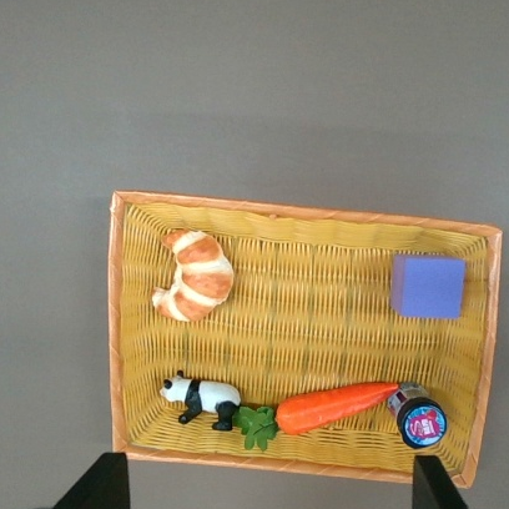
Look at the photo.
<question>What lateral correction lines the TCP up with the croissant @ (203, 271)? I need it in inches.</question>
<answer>3.5 in to the left</answer>
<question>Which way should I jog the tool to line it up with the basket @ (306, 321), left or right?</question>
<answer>right</answer>
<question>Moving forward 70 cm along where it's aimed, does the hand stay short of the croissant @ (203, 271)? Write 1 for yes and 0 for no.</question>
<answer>0</answer>
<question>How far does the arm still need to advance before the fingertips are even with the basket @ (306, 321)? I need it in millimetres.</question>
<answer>~395 mm</answer>
